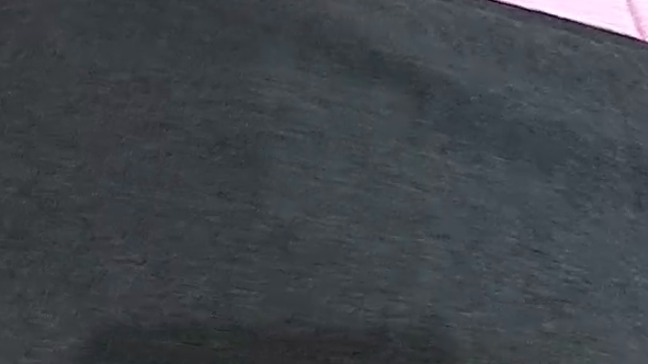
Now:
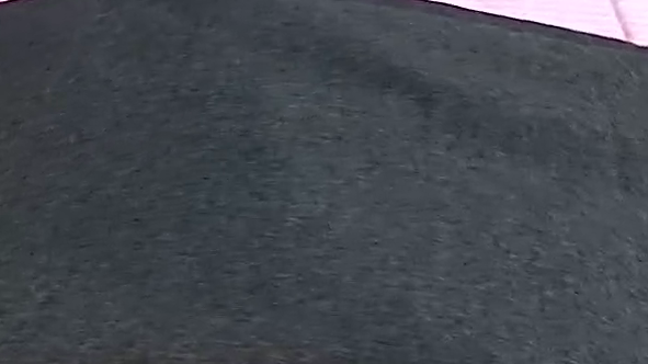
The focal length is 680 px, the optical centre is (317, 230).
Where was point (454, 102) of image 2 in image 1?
[449, 98]
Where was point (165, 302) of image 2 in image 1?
[111, 318]
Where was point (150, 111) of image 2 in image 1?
[108, 93]
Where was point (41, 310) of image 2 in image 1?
out of view
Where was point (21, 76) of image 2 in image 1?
out of view
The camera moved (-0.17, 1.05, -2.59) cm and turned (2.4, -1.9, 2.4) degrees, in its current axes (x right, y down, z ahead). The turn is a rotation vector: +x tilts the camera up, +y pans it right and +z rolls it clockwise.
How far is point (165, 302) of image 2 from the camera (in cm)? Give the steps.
Match in image 1: (111, 318)
Lens distortion: too large to triangulate
Depth by eye ≈ 19.0 cm
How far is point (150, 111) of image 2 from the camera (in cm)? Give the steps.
Match in image 1: (108, 93)
Lens distortion: too large to triangulate
Depth by eye ≈ 23.7 cm
